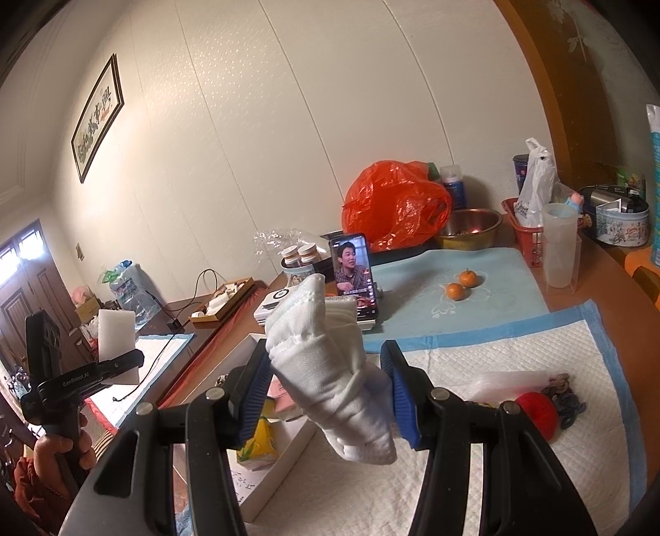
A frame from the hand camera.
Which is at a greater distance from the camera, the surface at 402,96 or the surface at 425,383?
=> The surface at 402,96.
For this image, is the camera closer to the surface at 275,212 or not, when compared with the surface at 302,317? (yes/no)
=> No.
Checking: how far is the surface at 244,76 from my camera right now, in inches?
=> 26.9 in.
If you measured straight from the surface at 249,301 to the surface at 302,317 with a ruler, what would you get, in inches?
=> 39.0 in.
